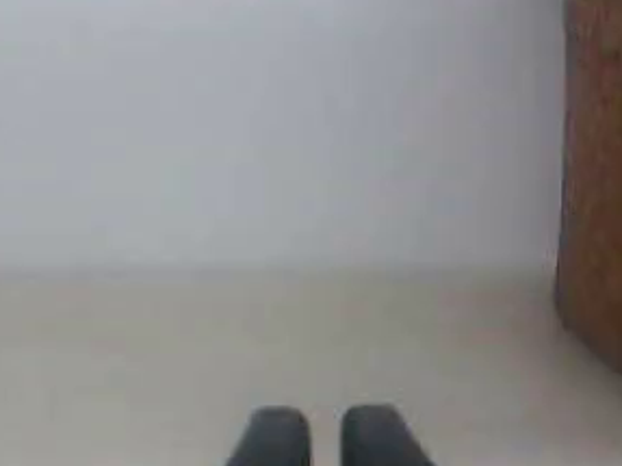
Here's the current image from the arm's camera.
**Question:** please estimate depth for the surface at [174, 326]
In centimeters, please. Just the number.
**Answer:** 63.2

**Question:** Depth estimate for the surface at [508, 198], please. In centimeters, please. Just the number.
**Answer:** 68.7

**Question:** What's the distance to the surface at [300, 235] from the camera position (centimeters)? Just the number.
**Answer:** 69.5

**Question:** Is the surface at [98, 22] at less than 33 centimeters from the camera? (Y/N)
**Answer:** N

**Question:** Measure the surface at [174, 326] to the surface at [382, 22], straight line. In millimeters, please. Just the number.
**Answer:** 219

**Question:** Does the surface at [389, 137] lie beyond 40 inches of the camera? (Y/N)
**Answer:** N

